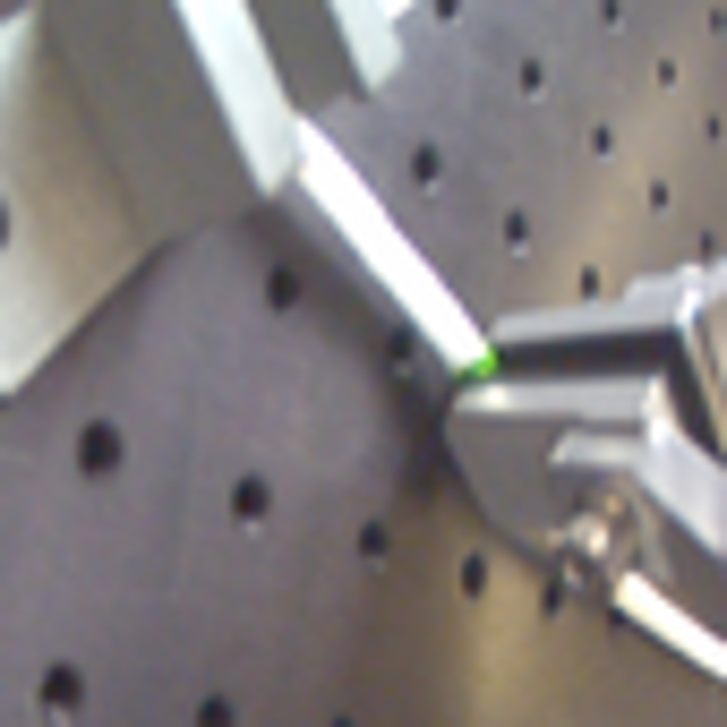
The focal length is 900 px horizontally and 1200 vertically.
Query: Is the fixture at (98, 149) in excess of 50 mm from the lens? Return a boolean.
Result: True
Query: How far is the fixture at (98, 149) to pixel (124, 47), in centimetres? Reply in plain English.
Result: A string stretched from the fixture at (98, 149) to pixel (124, 47) would measure 1.5 cm.
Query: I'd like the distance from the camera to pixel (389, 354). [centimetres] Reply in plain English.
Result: Pixel (389, 354) sits 15.5 cm from the camera.
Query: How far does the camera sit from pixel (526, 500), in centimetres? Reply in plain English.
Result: Pixel (526, 500) sits 13.6 cm from the camera.
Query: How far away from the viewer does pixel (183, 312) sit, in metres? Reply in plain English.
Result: Measured from the camera, pixel (183, 312) is 0.124 m away.
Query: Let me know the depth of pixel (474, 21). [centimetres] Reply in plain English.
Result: Along the camera's viewing axis, pixel (474, 21) is 16.4 cm out.
